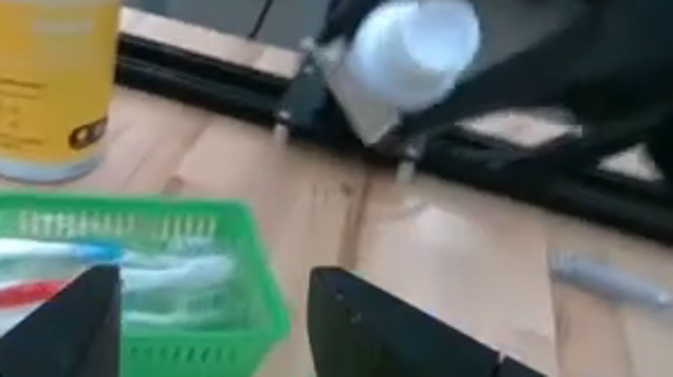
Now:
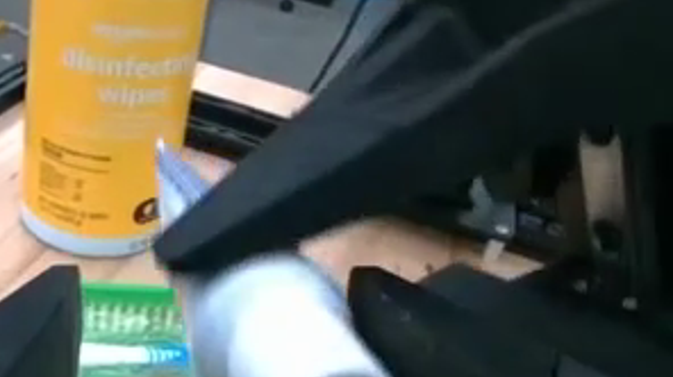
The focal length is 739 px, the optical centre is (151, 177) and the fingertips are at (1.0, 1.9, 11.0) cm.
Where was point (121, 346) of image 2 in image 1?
[46, 242]
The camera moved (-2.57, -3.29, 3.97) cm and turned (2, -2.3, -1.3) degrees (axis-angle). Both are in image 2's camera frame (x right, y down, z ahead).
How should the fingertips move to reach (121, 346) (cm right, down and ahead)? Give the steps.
Match in image 1: (46, 242)
Lens distortion: small
Without the rotation = (46, 242) rotated by (-2, 2.3, 1.3) degrees = (74, 266)
Shift in y = 266 − 346 = -80 px
Pixels from centre = 266 − 177 = 89 px
Depth = (focal length × move down − pixels from centre × move ahead) ÷ shift = (739 × (-3.29) − 89 × 3.97) ÷ (-80) = (-2431.31 − 353.33) ÷ (-80) = -2784.64 ÷ (-80) = 34.8 cm
Right of the camera = (x − centre x) × depth ÷ focal length = (121 − 151) × 34.8 ÷ 739 = -1.4 cm
Down from the camera = (y − centre y) × depth ÷ focal length = (346 − 177) × 34.8 ÷ 739 = 8.0 cm
From the fingertips = (right, down, depth) − fingertips = (-1.4, 8.0, 34.8) − (1.0, 1.9, 11.0) = (-2.4, 6.1, 23.8) cm
Between the fingers? no
